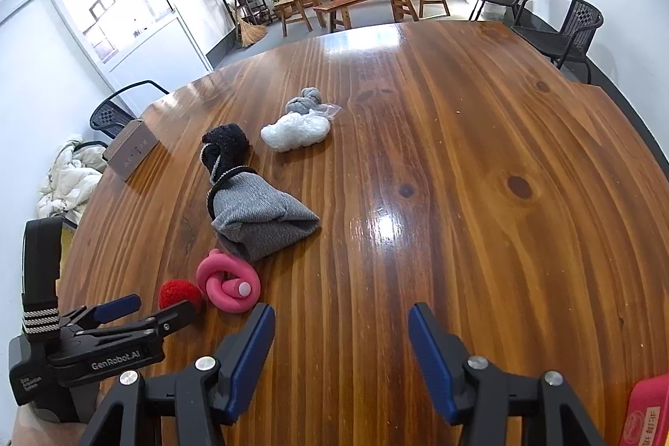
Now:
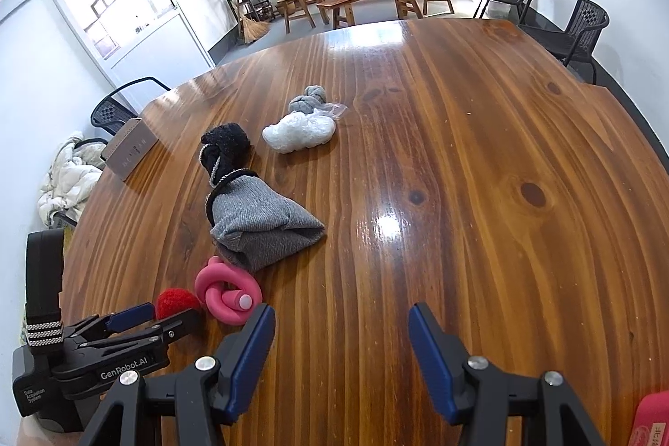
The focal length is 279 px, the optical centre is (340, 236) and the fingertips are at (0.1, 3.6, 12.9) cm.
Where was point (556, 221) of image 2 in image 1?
[543, 211]
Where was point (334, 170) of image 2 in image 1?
[329, 166]
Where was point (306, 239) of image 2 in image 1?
[302, 230]
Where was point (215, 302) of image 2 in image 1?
[215, 290]
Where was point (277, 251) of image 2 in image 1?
[275, 242]
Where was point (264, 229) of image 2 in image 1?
[263, 220]
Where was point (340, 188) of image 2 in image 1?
[334, 183]
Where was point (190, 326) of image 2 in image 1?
[186, 319]
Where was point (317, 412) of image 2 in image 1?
[312, 396]
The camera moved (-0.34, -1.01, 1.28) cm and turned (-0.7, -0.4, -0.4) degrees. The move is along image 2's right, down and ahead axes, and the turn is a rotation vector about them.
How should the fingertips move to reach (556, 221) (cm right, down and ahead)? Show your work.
Match in image 1: (543, 211)
Lens distortion: too large to triangulate
Estimated depth ≈ 18.7 cm
Right of the camera ≈ 18.7 cm
Down from the camera ≈ -1.3 cm
From the fingertips = (right, down, depth) - fingertips = (18.7, -1.3, 18.7) - (0.1, 3.6, 12.9) = (18.6, -4.9, 5.8) cm
Between the fingers? no
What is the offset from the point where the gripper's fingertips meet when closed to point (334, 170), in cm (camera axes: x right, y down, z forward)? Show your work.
Match in image 1: (329, 166)
Lens distortion: small
Without the rotation = (329, 166) rotated by (0.7, 0.4, 0.4) degrees = (331, 162)
Shift in y = 162 - 170 = -8 px, too small to triangulate
Estimated depth ≈ 26.9 cm
Right of the camera ≈ -0.5 cm
Down from the camera ≈ -6.6 cm
From the fingertips = (right, down, depth) - fingertips = (-0.5, -6.6, 26.9) - (0.1, 3.6, 12.9) = (-0.6, -10.2, 14.0) cm
Between the fingers? no
